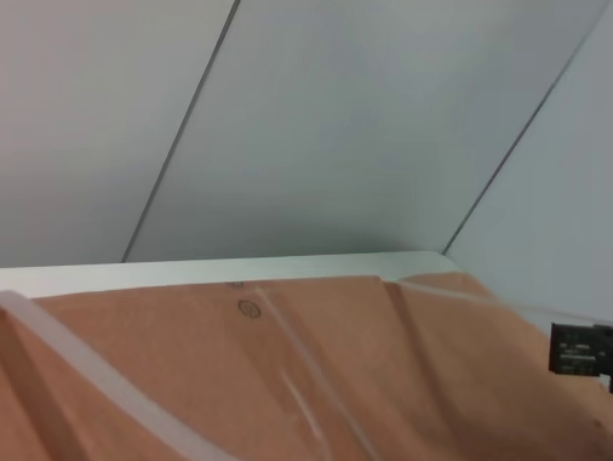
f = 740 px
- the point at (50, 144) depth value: 61 centimetres
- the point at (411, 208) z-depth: 84 centimetres
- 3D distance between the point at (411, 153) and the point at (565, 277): 22 centimetres
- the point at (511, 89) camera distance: 80 centimetres
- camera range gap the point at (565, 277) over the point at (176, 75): 19 centimetres
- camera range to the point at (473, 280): 87 centimetres
